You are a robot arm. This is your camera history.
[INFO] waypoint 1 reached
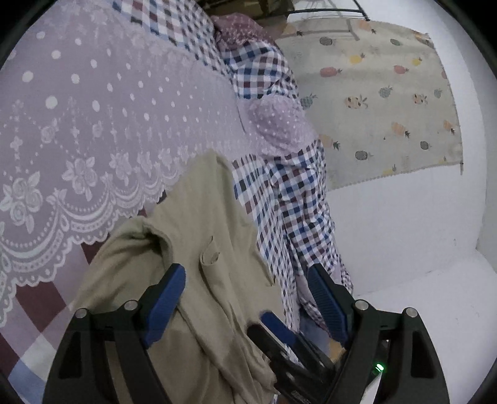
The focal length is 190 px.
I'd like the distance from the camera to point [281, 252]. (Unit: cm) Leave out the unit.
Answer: 67
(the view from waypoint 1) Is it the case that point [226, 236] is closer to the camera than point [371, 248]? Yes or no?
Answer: yes
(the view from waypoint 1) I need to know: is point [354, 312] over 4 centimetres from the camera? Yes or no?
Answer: yes
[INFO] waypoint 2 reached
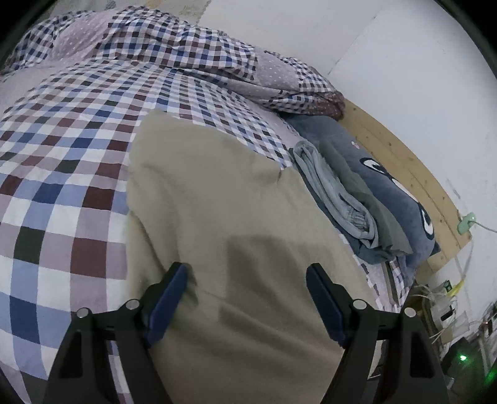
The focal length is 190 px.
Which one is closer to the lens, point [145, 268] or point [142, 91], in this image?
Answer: point [145, 268]
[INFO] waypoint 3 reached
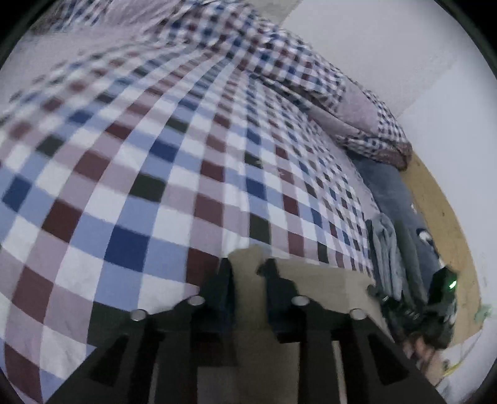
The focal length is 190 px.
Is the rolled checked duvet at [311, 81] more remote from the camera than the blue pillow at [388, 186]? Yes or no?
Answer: no
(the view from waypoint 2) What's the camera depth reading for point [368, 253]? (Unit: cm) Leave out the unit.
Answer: 31
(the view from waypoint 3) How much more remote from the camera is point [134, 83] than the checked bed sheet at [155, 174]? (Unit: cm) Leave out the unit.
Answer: 4
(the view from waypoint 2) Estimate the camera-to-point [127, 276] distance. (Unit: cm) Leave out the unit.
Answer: 9
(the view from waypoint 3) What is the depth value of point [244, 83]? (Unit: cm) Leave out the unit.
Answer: 39
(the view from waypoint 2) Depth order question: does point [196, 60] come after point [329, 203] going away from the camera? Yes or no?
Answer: yes
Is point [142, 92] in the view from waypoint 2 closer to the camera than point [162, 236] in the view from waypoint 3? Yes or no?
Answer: no
